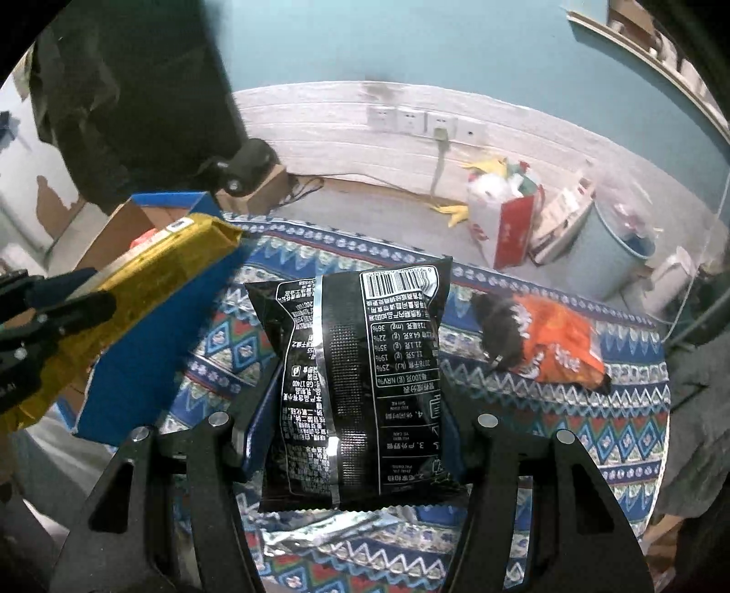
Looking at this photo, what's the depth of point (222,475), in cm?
5.3 cm

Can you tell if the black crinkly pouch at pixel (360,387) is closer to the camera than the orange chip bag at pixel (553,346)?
yep

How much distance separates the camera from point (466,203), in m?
0.849 m

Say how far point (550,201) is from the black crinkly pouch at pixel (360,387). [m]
0.895 m

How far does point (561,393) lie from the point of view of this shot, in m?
0.238 m

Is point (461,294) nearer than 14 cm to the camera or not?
nope

